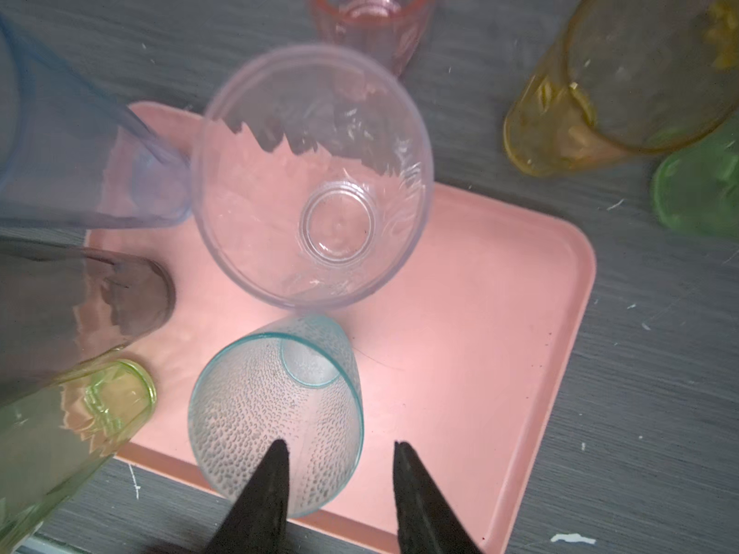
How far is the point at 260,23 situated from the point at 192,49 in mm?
57

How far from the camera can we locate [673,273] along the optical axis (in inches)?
9.92

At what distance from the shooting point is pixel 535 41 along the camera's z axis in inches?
9.47

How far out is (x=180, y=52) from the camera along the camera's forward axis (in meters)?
0.234

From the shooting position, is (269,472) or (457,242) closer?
(269,472)

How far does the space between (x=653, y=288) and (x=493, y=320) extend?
0.118 meters

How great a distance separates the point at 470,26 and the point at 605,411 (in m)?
0.292

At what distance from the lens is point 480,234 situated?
0.245 m

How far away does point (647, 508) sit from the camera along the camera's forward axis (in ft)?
0.860

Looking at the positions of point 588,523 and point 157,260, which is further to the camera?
point 588,523

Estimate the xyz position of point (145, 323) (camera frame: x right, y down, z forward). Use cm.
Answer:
(-16.2, 3.1, 21.0)

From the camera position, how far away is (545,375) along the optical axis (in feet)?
0.821

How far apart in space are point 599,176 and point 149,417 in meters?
0.397

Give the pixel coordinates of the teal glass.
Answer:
(253,408)

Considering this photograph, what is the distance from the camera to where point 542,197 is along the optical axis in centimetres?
24.7

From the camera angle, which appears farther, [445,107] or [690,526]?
[690,526]

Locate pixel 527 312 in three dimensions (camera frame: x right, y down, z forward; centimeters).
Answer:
(11.9, 2.6, 24.9)

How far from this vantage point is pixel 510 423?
0.831ft
